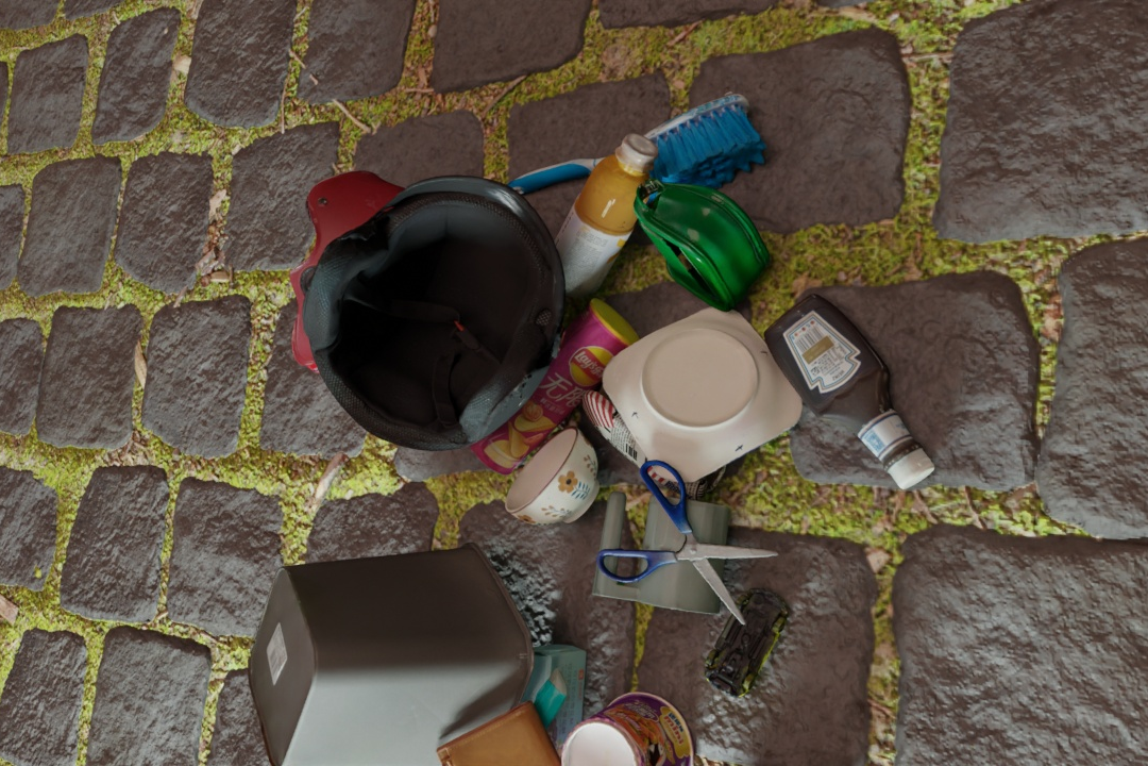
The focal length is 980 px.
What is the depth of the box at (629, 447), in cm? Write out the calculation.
Opposite edges: (582, 403), (715, 487)
True size across the view ≈ 15.9 cm
Size in the image = √((715 − 582)² + (487 − 403)²) = 157 px
Distance = focal length × true size ÷ size in the image = 980 × 15.9 ÷ 157 = 99.2 cm
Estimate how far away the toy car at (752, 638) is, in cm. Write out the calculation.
Opposite edges: (773, 592), (719, 689)
True size across the view ≈ 10.5 cm
Size in the image = √((773 − 719)² + (689 − 592)²) = 111 px
Distance = focal length × true size ÷ size in the image = 980 × 10.5 ÷ 111 = 92.7 cm
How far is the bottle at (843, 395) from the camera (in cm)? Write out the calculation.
Opposite edges: (788, 309), (919, 484)
True size across the view ≈ 20.2 cm
Size in the image = √((919 − 788)² + (484 − 309)²) = 219 px
Distance = focal length × true size ÷ size in the image = 980 × 20.2 ÷ 219 = 90.4 cm
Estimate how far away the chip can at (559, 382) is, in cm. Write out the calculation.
Opposite edges: (619, 313), (487, 467)
True size across the view ≈ 22.0 cm
Size in the image = √((619 − 487)² + (467 − 313)²) = 203 px
Distance = focal length × true size ÷ size in the image = 980 × 22.0 ÷ 203 = 106.2 cm
